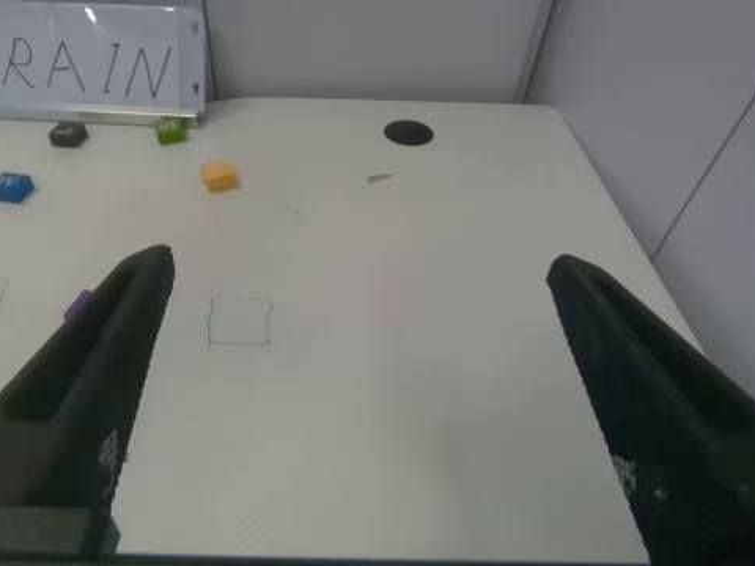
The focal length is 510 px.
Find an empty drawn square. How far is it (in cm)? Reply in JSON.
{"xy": [239, 321], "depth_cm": 40.3}
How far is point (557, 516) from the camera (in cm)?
30.0
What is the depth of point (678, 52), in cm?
44.1
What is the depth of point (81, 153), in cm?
56.6
